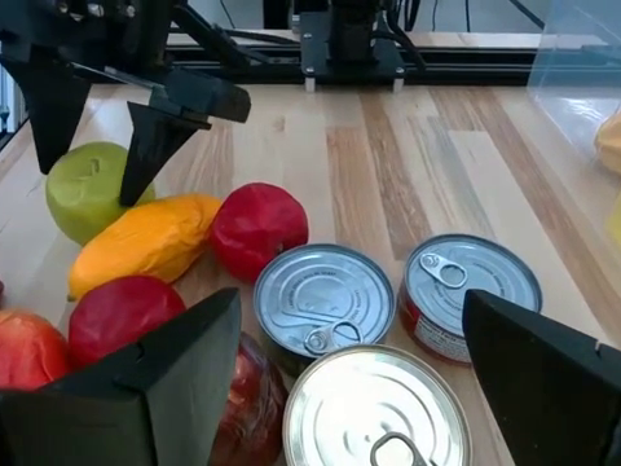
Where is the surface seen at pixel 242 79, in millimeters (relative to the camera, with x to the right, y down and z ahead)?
(-82, -186, 513)

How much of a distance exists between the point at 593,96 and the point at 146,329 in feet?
1.44

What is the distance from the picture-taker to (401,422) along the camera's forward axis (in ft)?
0.65

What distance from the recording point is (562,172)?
1.330 feet

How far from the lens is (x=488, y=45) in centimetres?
59.3

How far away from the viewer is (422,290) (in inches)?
10.44

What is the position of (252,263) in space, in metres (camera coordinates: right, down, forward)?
(-0.037, 0.019, 0.270)

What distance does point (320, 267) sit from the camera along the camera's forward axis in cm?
27.6

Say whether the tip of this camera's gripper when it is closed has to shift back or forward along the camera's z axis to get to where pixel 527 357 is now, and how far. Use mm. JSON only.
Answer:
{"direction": "back", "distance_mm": 30}

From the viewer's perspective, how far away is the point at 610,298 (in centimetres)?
29.9

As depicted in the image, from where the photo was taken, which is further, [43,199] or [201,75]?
[43,199]

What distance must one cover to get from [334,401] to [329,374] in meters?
0.01

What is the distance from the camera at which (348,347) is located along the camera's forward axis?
0.728 feet

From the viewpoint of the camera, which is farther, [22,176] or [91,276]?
[22,176]

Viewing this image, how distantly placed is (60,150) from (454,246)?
287mm

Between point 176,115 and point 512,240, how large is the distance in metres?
0.27

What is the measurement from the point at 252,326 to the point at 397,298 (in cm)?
10.1

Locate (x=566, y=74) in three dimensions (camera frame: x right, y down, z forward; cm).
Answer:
(27.1, -16.8, 44.2)

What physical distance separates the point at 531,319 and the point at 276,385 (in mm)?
137

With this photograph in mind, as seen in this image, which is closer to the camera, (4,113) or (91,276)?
(91,276)

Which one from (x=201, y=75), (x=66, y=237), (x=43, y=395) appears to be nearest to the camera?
(x=43, y=395)

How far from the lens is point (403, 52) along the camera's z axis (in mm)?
535

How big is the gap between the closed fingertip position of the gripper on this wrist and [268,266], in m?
0.17

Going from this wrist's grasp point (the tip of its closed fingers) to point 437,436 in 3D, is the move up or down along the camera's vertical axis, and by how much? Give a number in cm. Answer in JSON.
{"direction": "down", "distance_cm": 7.5}

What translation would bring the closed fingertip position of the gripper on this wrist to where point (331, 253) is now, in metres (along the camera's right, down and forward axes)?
(0.003, -0.005, 0.174)

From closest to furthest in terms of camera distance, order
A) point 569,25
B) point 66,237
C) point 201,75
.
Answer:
point 201,75 → point 66,237 → point 569,25

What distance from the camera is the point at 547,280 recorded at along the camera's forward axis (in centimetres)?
31.1
